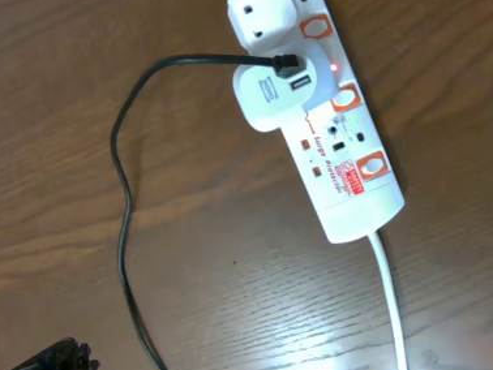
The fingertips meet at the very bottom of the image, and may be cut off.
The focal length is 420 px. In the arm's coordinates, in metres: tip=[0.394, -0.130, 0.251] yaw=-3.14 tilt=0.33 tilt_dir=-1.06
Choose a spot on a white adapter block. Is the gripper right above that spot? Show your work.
White adapter block: pixel (307, 103)
Spot straight below the gripper: (334, 209)
Gap right in the picture ≈ -0.018 m
Gap up in the picture ≈ 0.075 m
Picture right, in the arm's axes = (cos(yaw), sin(yaw)) = (cos(-3.14), sin(-3.14)) = (-1.000, -0.002)
Picture up, in the arm's axes = (-sin(yaw), cos(yaw)) = (0.002, -1.000)
Move = gap right * picture right + gap up * picture up = -0.018 * (-1.000, -0.002) + 0.075 * (0.002, -1.000) = (0.018, -0.075) m
New position = tip + move = (0.394, -0.130) + (0.018, -0.075) = (0.412, -0.205) m
Length of the move = sqrt(0.018^2 + (-0.075)^2) = 0.077 m
Lined up (within 0.02 m)? 0.077 >= 0.02, so no
